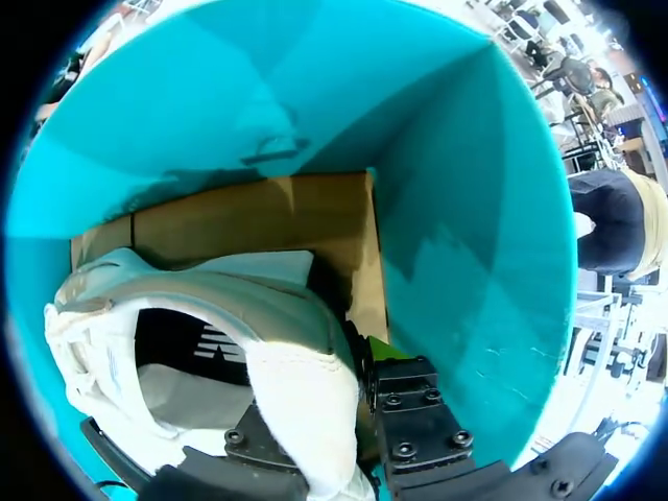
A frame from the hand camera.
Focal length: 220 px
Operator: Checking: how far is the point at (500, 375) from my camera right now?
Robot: 58 millimetres
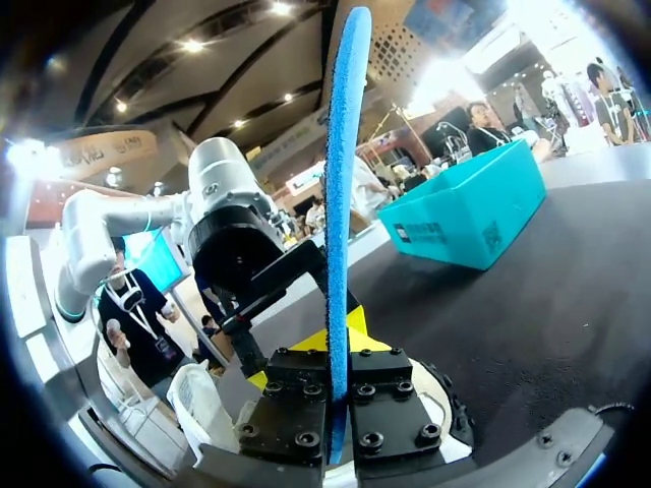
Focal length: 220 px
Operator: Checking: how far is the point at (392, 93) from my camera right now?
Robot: 5034 millimetres
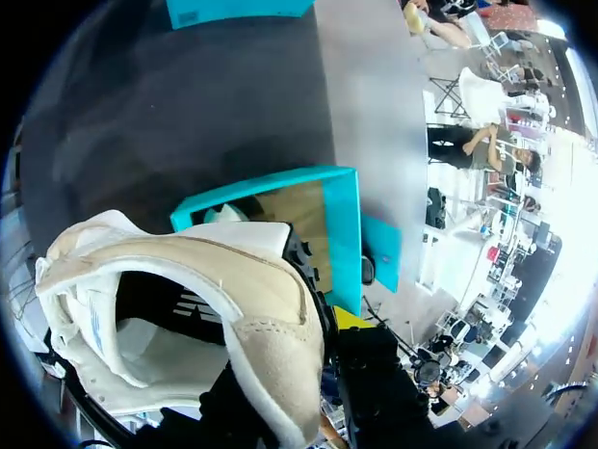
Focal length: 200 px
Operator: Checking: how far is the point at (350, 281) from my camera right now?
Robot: 461 millimetres
